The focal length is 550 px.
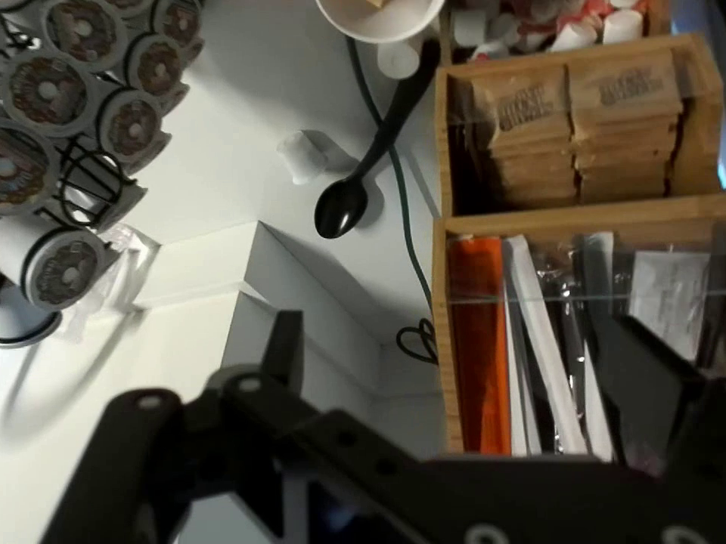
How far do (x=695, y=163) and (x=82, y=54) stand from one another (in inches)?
15.55

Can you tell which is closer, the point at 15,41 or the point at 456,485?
the point at 456,485

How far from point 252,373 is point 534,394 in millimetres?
262

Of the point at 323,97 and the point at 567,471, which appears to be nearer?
the point at 567,471

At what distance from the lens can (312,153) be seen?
0.630 meters

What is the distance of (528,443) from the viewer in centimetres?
35.0

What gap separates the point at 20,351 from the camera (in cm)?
92.7

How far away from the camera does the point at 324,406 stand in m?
0.909

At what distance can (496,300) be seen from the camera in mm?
320

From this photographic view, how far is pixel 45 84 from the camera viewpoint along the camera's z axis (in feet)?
1.016

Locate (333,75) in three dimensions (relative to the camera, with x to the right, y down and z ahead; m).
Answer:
(-0.030, -0.199, 0.561)

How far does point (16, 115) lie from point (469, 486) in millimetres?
325

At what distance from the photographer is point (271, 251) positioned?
2.612 feet

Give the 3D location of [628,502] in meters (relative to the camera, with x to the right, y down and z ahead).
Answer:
(0.041, 0.036, 0.087)

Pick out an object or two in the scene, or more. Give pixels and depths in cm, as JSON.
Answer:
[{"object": "black spoon", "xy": [380, 143], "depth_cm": 60.5}]

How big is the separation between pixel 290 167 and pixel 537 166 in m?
0.306

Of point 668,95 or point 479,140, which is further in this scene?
point 479,140

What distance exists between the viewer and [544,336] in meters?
0.327
